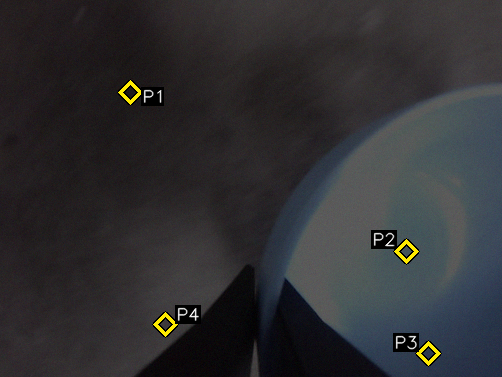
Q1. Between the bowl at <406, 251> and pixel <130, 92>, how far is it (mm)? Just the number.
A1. 131

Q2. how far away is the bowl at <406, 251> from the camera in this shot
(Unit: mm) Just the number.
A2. 165

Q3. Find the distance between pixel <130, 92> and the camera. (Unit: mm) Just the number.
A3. 142

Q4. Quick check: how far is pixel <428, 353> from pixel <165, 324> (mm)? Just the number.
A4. 109

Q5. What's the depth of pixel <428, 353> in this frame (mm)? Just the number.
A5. 156

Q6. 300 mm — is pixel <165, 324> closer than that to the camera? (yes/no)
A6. yes

